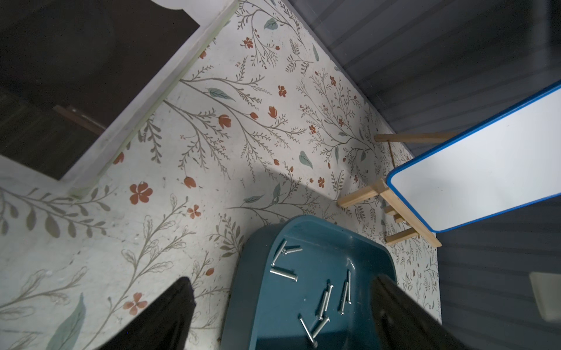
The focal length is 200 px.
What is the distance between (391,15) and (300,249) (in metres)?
0.389

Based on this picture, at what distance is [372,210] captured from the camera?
394 mm

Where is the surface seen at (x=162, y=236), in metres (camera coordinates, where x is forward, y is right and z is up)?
(0.163, -0.097, -0.048)

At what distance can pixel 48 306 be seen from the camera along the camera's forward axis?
12.1cm

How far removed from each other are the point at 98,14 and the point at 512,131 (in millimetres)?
377

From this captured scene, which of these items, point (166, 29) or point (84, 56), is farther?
point (166, 29)

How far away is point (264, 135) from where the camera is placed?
246mm

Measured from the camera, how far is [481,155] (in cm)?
23.4

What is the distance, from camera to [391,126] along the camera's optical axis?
573mm

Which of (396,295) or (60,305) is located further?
(60,305)

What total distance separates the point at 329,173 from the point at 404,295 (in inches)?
9.85

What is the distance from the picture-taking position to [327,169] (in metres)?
0.319

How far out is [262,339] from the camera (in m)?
0.204

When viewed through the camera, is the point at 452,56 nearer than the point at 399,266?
Yes

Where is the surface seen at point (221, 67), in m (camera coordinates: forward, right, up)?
(0.221, -0.066, 0.112)

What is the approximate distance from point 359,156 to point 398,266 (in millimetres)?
251

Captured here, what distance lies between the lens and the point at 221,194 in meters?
0.200
